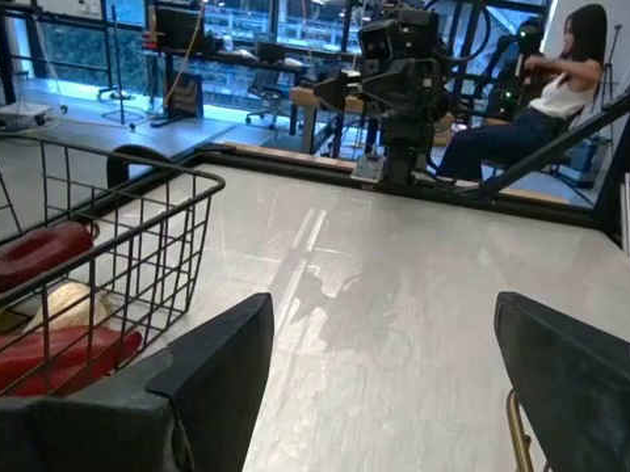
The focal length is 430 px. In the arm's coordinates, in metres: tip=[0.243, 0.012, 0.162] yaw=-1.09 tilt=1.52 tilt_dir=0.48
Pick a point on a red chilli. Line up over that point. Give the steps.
Red chilli: pixel (12, 257)
Going straight down, the gripper lands: below the image
Gap right in the image ≈ -0.250 m
Gap up in the image ≈ 0.193 m
Image right, in the arm's axes = (cos(yaw), sin(yaw)) = (cos(-1.09), sin(-1.09)) = (0.462, -0.887)
Image up, in the arm's axes = (-sin(yaw), cos(yaw)) = (0.887, 0.462)
Move = gap right · image right + gap up · image up = -0.250 · (0.462, -0.887) + 0.193 · (0.887, 0.462) = (0.056, 0.311) m
Target = tip + move = (0.243, 0.012) + (0.056, 0.311) = (0.299, 0.323) m
Distance to move = √(0.056² + 0.311²) = 0.316 m
Lined up already (within 0.02 m)? 0.316 ≥ 0.02, so no
